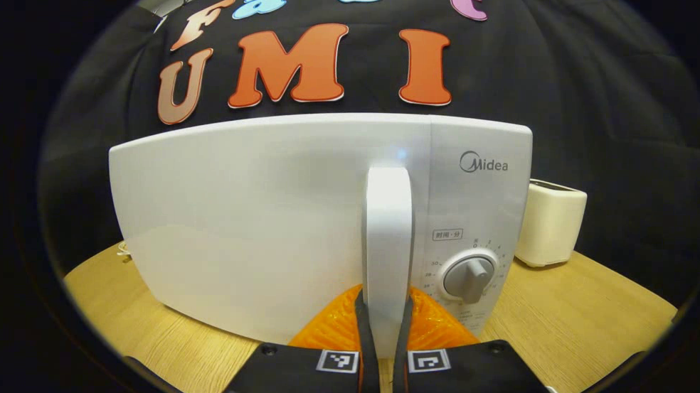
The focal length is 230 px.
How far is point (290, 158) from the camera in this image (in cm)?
12.1

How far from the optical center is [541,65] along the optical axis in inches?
15.63

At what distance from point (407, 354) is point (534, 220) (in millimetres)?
360

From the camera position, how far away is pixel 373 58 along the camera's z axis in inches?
20.98

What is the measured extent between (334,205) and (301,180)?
2.4 cm

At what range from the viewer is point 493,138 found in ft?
0.350

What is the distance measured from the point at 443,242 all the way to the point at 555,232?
1.047 ft

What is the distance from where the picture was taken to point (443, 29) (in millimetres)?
481

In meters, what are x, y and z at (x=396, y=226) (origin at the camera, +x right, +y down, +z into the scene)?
(0.021, 0.015, 0.100)

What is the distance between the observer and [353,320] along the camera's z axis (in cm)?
10.2

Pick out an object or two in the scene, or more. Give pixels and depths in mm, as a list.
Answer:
- door handle [388, 244]: 102 mm

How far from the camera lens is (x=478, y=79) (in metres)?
0.488

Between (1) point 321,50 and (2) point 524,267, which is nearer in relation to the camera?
(2) point 524,267

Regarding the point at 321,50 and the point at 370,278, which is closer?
the point at 370,278

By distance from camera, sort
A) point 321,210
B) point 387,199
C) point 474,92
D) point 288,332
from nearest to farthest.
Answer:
point 387,199 < point 321,210 < point 288,332 < point 474,92

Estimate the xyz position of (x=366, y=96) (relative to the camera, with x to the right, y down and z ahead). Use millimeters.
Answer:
(39, -308, 561)

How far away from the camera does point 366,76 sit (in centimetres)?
54.8

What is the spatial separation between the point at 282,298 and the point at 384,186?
122 mm
